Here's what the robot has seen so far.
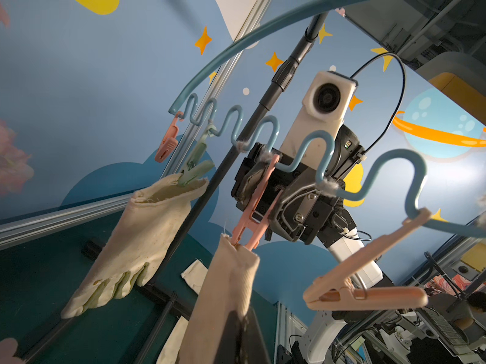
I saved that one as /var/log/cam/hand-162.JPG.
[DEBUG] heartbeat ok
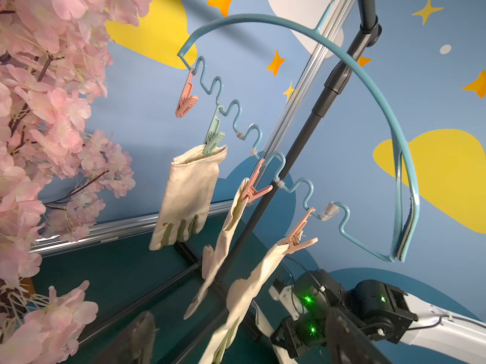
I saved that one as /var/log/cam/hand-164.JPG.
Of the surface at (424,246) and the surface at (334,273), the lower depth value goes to the surface at (424,246).
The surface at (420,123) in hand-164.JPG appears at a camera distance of 60.4 centimeters.
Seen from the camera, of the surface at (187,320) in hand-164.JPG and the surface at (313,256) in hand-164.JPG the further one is the surface at (313,256) in hand-164.JPG.
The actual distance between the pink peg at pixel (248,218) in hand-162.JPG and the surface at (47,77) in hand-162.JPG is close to 39.8 centimeters.
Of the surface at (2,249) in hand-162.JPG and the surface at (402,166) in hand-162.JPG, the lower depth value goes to the surface at (2,249) in hand-162.JPG.
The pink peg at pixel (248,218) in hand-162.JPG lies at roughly 15.4 centimeters from the camera.
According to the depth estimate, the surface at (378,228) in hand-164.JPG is 68.5 centimeters from the camera.
